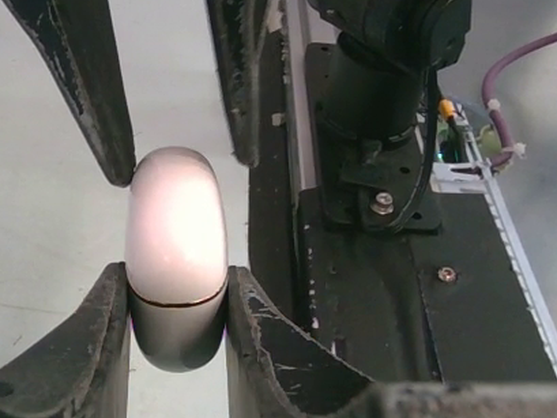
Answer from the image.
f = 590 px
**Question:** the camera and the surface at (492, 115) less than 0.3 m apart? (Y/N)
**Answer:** N.

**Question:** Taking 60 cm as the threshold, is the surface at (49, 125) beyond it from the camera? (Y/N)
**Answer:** N.

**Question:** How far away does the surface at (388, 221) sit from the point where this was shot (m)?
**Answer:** 0.356 m.

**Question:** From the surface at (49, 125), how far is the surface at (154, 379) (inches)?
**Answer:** 8.1 in.

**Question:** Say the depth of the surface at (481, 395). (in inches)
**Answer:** 1.4 in.

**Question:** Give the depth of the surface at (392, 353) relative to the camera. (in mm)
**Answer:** 304 mm.

